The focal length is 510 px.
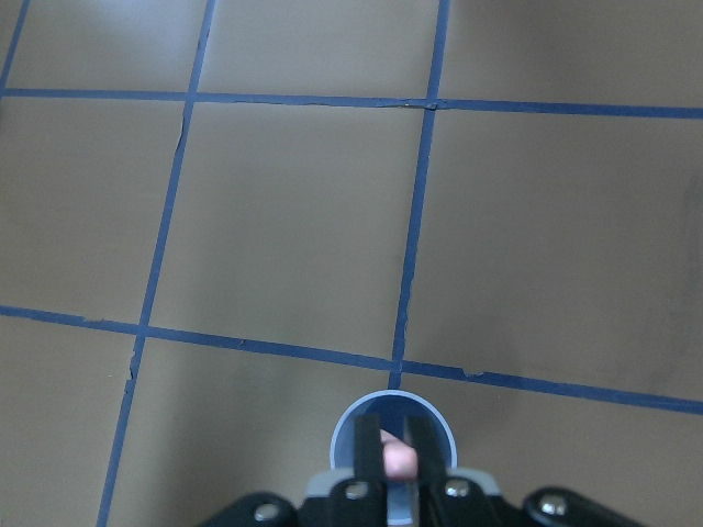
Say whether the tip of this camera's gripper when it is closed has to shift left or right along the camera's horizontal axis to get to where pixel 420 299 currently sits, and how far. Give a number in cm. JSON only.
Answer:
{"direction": "right", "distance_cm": 4.4}

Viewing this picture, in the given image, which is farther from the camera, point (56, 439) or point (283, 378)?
point (56, 439)

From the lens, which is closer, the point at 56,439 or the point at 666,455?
the point at 666,455

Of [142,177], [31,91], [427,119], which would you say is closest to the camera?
[427,119]

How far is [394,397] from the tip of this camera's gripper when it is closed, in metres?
0.17

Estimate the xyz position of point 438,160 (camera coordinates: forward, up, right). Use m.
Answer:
(0.453, 0.091, 0.075)

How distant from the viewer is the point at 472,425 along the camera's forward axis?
1.326 feet

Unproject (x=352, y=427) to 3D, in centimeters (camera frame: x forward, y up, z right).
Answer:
(33.3, -10.7, -0.1)

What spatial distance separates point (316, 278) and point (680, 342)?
0.29 m

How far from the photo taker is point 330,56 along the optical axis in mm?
495

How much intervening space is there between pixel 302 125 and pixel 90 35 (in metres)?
0.28

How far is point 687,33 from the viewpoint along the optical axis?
0.43 meters

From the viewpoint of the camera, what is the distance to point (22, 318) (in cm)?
50.3

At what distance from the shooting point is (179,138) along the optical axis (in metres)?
0.51

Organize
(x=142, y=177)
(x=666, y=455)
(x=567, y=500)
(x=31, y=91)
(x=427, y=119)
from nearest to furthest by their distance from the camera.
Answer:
(x=567, y=500) < (x=666, y=455) < (x=427, y=119) < (x=142, y=177) < (x=31, y=91)

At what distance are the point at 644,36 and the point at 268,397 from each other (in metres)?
0.45

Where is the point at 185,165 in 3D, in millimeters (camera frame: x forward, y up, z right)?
(502, 97, -166)

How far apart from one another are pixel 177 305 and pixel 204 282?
3.3cm

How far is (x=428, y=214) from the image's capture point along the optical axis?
1.460 ft

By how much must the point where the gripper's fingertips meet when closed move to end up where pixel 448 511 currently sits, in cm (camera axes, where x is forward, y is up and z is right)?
(-5.4, 0.6, 0.8)

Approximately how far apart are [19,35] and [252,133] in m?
0.33

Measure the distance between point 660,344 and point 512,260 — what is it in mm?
126

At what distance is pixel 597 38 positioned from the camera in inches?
17.60

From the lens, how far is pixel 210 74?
1.697 feet

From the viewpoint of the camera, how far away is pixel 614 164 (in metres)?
0.42

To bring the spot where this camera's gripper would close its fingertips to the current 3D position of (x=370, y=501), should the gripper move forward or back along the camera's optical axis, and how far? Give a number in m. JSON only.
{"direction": "back", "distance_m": 0.050}

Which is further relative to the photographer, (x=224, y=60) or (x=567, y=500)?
(x=224, y=60)
